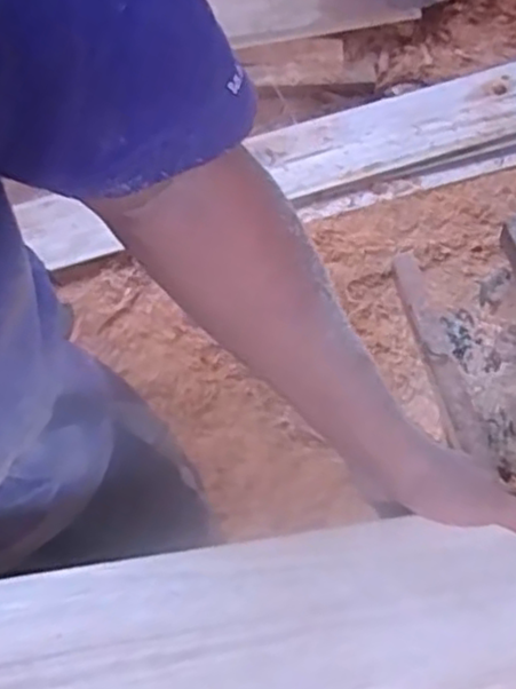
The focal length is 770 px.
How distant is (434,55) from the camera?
5.215 ft

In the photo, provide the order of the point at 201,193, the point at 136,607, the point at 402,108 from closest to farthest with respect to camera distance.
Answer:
the point at 201,193 → the point at 136,607 → the point at 402,108

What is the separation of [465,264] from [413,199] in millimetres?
168

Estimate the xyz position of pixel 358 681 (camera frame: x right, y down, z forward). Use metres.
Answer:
(0.058, 0.185, 0.452)

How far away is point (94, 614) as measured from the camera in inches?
16.73

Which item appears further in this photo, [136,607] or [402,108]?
[402,108]

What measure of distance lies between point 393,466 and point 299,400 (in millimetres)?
76

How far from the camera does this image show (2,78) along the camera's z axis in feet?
0.644

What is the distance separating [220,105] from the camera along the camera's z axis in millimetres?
283

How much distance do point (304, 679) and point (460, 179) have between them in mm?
1210

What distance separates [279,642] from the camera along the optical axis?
1.471 feet

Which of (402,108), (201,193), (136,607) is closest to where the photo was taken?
(201,193)

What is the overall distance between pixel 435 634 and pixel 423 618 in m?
0.011

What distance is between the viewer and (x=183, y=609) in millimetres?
439

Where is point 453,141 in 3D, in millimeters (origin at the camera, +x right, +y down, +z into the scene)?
(397, -413, 1501)

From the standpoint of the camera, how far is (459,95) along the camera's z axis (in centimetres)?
153.4

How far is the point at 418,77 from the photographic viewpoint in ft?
5.183

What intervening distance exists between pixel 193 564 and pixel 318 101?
1.294 m

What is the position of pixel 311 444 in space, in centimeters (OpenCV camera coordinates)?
(9.5, 16.2, 132.4)

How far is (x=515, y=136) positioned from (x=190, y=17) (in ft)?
4.581

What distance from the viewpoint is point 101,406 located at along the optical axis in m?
0.575
